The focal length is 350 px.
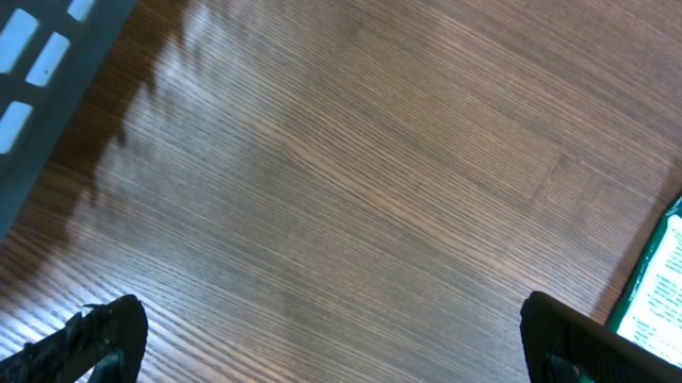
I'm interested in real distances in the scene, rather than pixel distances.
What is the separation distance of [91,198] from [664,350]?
1.281 feet

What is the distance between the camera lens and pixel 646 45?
0.812 ft

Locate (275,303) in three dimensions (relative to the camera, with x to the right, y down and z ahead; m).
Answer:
(-0.043, 0.072, 0.224)

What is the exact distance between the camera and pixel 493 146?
0.237m

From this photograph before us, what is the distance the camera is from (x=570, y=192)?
0.242 metres

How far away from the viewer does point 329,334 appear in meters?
0.227

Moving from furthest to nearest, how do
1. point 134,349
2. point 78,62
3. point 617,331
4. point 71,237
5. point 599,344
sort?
1. point 617,331
2. point 71,237
3. point 78,62
4. point 134,349
5. point 599,344

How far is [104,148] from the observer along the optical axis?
0.701ft

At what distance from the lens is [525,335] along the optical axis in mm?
89

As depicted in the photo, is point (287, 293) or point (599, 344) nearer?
point (599, 344)

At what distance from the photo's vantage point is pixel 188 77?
0.715ft

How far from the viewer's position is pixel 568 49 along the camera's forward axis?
0.242m

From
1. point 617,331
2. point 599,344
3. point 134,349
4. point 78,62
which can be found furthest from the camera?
point 617,331

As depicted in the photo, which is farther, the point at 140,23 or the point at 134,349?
the point at 140,23

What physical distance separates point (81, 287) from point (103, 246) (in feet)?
0.096

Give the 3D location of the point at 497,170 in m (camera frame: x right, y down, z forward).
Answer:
(0.107, -0.015, 0.237)

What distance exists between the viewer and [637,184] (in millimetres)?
247

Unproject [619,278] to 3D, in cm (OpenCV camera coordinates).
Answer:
(19.9, 6.1, 24.5)

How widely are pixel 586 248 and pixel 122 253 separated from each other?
313mm

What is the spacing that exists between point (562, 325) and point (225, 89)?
0.697 feet

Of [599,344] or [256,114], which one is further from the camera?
[256,114]

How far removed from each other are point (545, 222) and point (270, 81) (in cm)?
21.1

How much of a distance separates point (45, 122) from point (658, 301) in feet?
1.308
